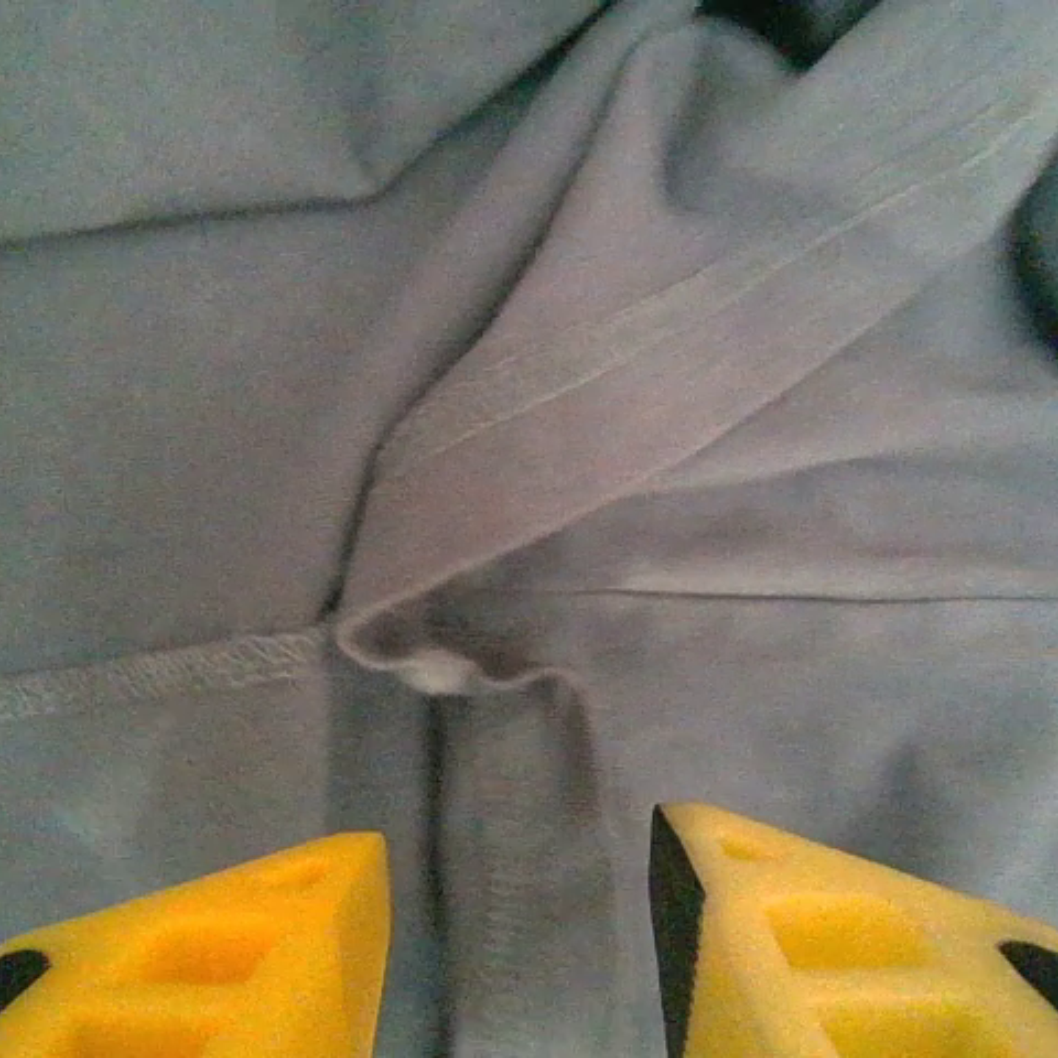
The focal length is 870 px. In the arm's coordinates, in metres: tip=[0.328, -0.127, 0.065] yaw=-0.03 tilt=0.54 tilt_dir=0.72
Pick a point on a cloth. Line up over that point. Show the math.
Cloth: at (541, 298)
Going straight down, the gripper lands at: (389, 714)
Error right in the picture: about 0.024 m
Error up in the picture: about 0.067 m
Picture right, in the arm's axes = (cos(yaw), sin(yaw)) = (cos(-0.03), sin(-0.03)) = (1.000, -0.030)
Picture up, in the arm's axes = (-sin(yaw), cos(yaw)) = (0.030, 1.000)
Move = error right * picture right + error up * picture up = 0.024 * (1.000, -0.030) + 0.067 * (0.030, 1.000) = (0.026, 0.066) m
Target = tip + move = (0.328, -0.127) + (0.026, 0.066) = (0.354, -0.061) m
Distance to move = sqrt(0.026^2 + 0.066^2) = 0.071 m
Lined up before moving (within 0.02 m)? 0.071 >= 0.02, so no
